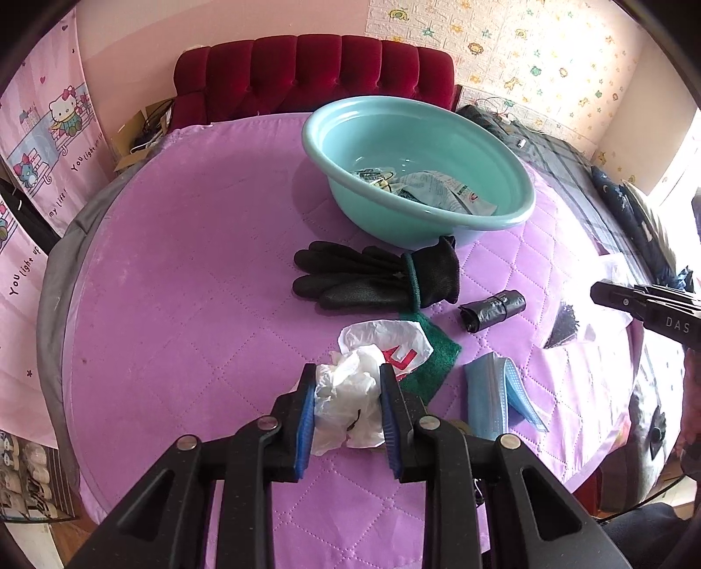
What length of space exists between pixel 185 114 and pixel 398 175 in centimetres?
102.6

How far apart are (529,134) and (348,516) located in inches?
70.54

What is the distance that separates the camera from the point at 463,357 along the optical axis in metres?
0.238

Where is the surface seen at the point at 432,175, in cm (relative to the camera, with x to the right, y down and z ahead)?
(10.9, -16.0, 29.8)

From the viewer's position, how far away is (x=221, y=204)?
293 millimetres

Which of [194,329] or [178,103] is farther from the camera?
[178,103]

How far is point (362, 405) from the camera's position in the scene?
0.345 feet

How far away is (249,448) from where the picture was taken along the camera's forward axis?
0.063 meters

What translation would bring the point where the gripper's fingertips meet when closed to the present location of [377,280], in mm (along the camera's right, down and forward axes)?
(28, -54, 104)

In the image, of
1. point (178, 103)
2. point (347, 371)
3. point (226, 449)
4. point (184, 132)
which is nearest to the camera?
point (226, 449)

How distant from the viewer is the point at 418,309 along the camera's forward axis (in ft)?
0.763

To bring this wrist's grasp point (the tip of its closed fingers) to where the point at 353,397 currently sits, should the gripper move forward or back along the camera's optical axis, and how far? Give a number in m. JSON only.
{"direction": "back", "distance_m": 0.026}

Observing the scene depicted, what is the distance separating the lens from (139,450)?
0.162 meters

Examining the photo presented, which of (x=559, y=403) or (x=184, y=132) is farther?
(x=184, y=132)

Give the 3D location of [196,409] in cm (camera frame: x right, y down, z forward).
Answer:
(-12.7, 9.1, 19.2)

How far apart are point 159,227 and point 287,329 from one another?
21.7 centimetres

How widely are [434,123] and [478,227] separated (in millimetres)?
245

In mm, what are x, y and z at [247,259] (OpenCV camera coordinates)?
(-101, -45, 263)

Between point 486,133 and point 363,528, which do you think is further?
point 486,133

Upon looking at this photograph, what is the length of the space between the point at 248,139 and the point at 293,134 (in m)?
0.078

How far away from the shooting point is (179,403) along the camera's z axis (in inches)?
7.50

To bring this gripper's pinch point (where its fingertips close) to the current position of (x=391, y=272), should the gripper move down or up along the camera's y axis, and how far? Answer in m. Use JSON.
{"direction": "up", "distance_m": 0.062}

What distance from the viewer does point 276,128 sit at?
391mm

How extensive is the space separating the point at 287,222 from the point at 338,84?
0.997 metres

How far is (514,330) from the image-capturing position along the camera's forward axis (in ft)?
0.827

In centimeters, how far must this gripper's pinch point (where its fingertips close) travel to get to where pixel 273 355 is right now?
11.2

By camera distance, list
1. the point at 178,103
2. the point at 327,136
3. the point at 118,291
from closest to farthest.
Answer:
the point at 118,291 < the point at 327,136 < the point at 178,103
